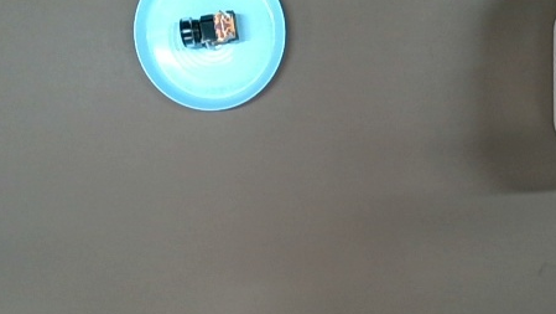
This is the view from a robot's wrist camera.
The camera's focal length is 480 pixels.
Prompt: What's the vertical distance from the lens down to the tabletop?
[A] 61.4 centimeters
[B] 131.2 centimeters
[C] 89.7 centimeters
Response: A

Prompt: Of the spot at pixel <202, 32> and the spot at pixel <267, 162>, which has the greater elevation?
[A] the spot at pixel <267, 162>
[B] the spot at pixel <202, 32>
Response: B

